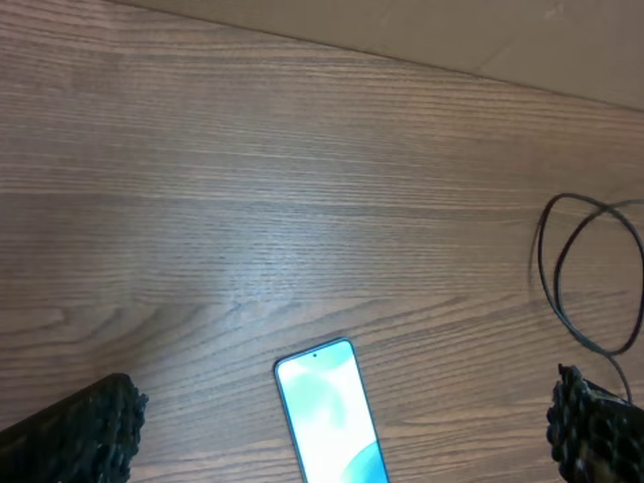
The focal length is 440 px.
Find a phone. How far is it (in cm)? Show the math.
Pixel: (317, 374)
Edge pixels: (290, 430), (367, 409)
Size in pixels = √((367 - 290)² + (430 - 409)²) = 80 px
Real size ≈ 7.3 cm
Distance = focal length · real size / size in pixels = 440 · 7.3 / 80 = 40.1 cm
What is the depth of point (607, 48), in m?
0.466
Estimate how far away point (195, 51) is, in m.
0.388
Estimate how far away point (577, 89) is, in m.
0.557
